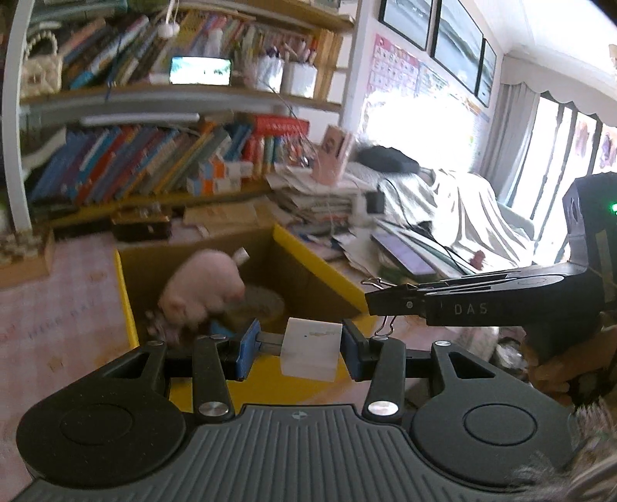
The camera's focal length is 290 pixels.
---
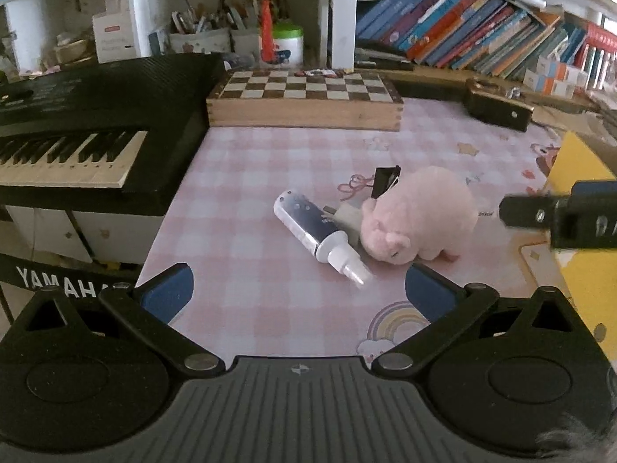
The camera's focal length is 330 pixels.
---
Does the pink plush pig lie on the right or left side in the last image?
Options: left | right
right
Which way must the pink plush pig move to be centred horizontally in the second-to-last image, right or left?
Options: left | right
right
